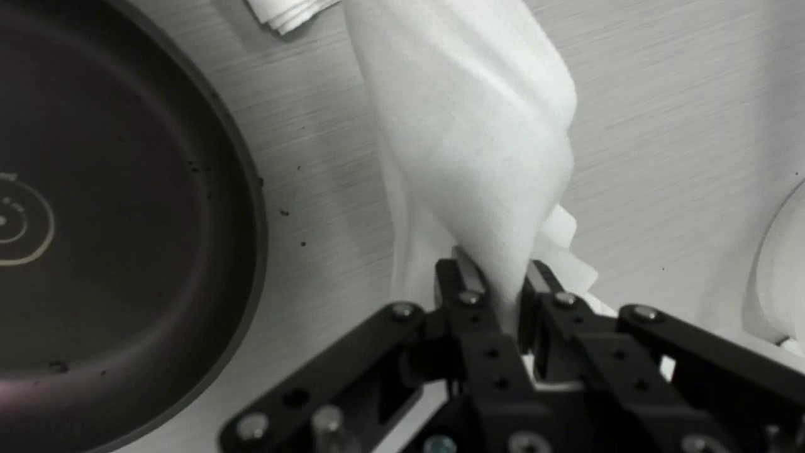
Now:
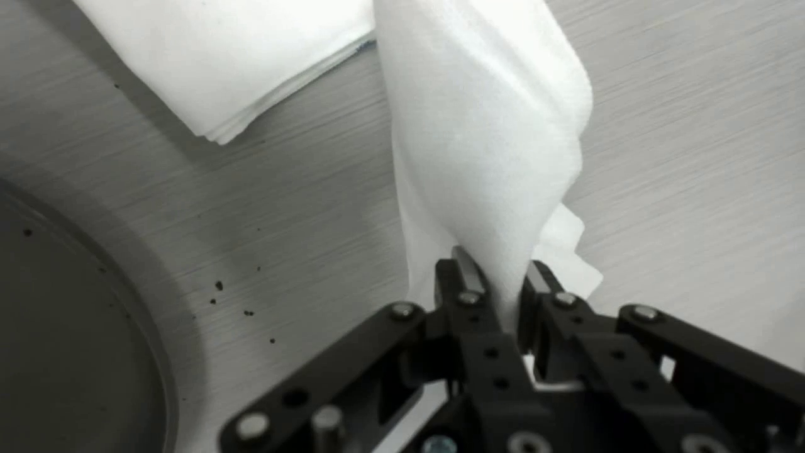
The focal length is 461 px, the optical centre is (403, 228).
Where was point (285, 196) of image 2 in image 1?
[332, 96]
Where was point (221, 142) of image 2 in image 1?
[285, 30]
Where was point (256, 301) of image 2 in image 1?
[294, 202]
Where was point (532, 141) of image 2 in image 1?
moved
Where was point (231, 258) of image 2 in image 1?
[275, 155]
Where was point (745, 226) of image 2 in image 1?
[710, 164]
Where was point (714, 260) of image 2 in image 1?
[685, 194]
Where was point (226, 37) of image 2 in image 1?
out of view
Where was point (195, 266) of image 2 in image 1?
hidden
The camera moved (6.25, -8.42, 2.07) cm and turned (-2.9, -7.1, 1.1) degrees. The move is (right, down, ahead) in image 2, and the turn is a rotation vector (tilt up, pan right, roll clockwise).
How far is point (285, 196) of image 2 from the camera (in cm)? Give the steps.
Same point in image 1: (332, 96)
Lens distortion: small
Without the rotation = (332, 96) rotated by (2.9, 7.1, -1.1) degrees = (386, 73)
Disparity in y = 73 - 196 = -123 px
Pixels from centre = 73 - 228 = -155 px
Depth = (focal length × move down - pixels from centre × move ahead) / disparity = (461 × (-8.42) - (-155) × 2.07) / (-123) = (-3881.62 - (-320.85)) / (-123) = -3560.77 / (-123) = 28.9 cm
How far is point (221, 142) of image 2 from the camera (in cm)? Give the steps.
Same point in image 1: (285, 30)
Lens distortion: small
Without the rotation = (285, 30) rotated by (2.9, 7.1, -1.1) degrees = (338, 9)
Disparity in y = 9 - 142 = -133 px
Pixels from centre = 9 - 228 = -219 px
Depth = (focal length × move down - pixels from centre × move ahead) / disparity = (461 × (-8.42) - (-219) × 2.07) / (-133) = (-3881.62 - (-453.33)) / (-133) = -3428.29 / (-133) = 25.8 cm
